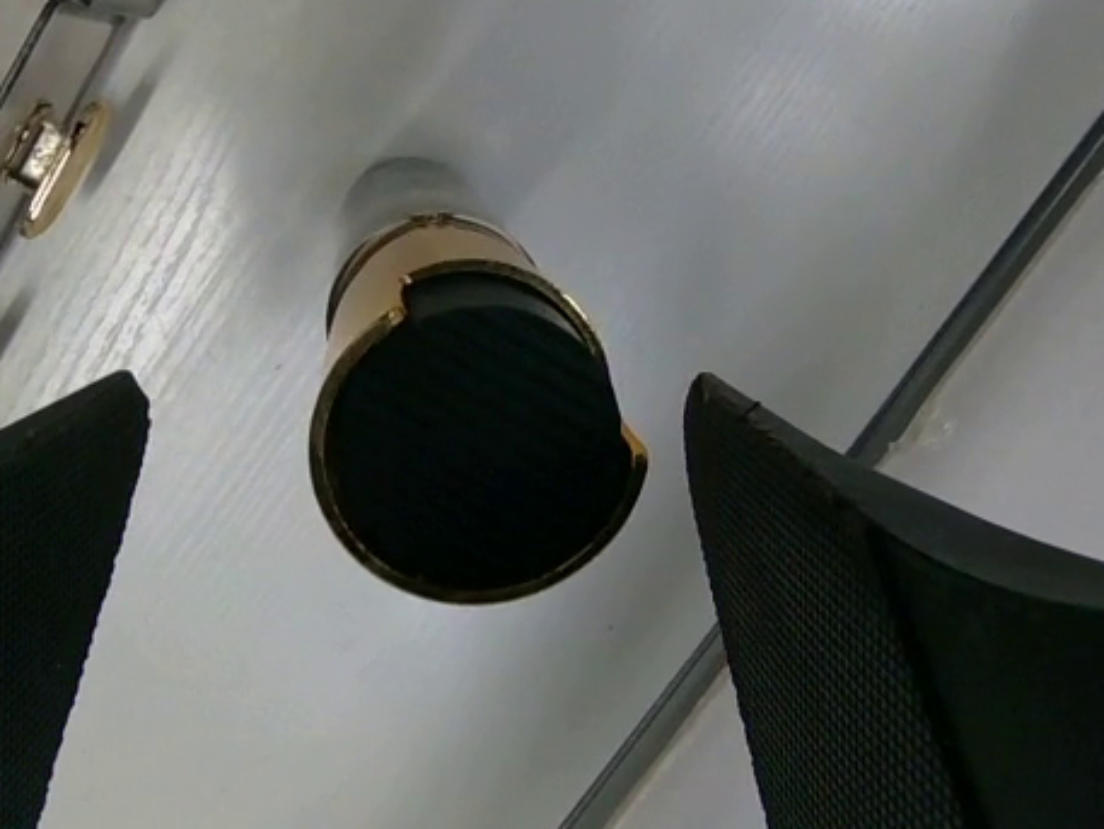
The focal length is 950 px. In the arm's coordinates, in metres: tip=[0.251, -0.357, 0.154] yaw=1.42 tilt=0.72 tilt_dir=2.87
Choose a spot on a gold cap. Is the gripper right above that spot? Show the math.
Gold cap: at (472, 445)
Spot straight below the gripper: (408, 387)
Offset right in the image ≈ 0.006 m
Offset up in the image ≈ 0.002 m
Image right, in the arm's axes = (cos(yaw), sin(yaw)) = (cos(1.42), sin(1.42)) = (0.150, 0.989)
Image up, in the arm's axes = (-sin(yaw), cos(yaw)) = (-0.989, 0.150)
Move = offset right · image right + offset up · image up = 0.006 · (0.150, 0.989) + 0.002 · (-0.989, 0.150) = (-0.001, 0.006) m
Target = tip + move = (0.251, -0.357) + (-0.001, 0.006) = (0.250, -0.351) m
Length of the move = √((-0.001)² + 0.006²) = 0.006 m
Lined up (within 0.02 m)? 0.006 < 0.02, so yes
